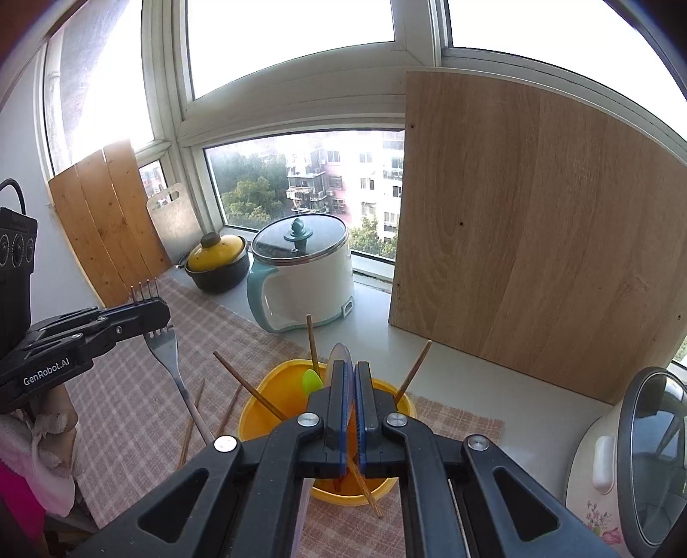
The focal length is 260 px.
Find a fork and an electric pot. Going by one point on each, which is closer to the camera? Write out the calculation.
Fork: pixel (165, 343), depth ≈ 15.5 cm
Electric pot: pixel (305, 274), depth ≈ 39.8 cm
Comparison: 15.5 < 39.8
Closer to the camera: fork
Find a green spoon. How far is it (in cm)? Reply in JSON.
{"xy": [313, 379], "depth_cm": 22.1}
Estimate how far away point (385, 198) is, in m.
0.49
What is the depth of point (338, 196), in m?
0.54
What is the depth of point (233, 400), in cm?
36.4
